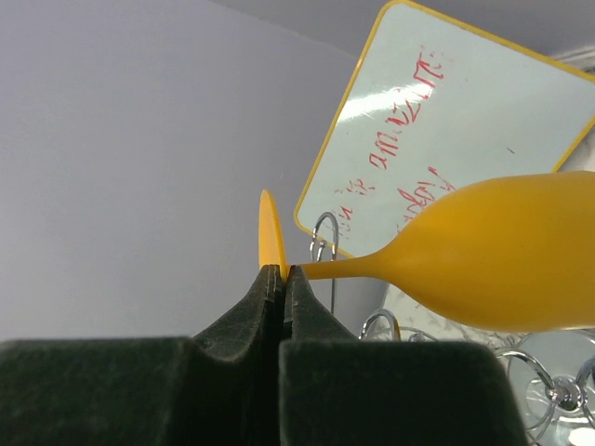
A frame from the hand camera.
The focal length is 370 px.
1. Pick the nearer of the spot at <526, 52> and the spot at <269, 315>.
the spot at <269, 315>
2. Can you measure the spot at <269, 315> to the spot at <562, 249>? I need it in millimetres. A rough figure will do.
120 millimetres
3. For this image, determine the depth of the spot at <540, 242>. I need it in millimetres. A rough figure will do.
141 millimetres
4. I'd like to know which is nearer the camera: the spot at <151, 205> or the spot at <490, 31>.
the spot at <490, 31>
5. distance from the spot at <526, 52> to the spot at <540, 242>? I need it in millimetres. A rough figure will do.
371 millimetres
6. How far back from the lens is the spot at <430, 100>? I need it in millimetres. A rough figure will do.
462 millimetres
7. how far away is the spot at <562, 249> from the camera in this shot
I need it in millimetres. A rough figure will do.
139 millimetres
